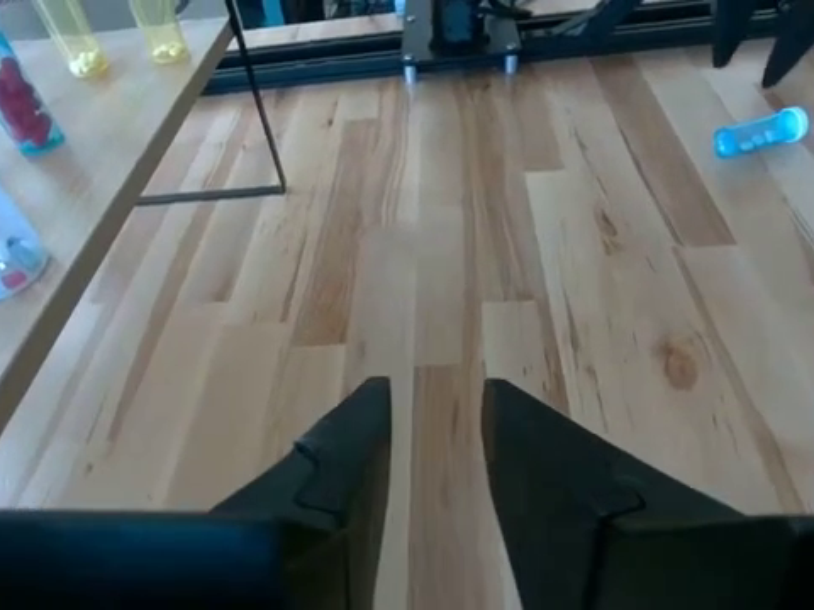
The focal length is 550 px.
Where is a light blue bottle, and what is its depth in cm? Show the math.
Position in the image: (782, 127)
Endpoints: (714, 143), (808, 121)
Size in pixels = √((808 − 714)² + (143 − 121)²) = 97 px
Real size ≈ 7.0 cm
Distance = focal length × real size ÷ size in pixels = 550 × 7.0 ÷ 97 = 39.7 cm
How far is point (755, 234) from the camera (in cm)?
37.3
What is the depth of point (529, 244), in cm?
39.4
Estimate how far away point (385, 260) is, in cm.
40.4
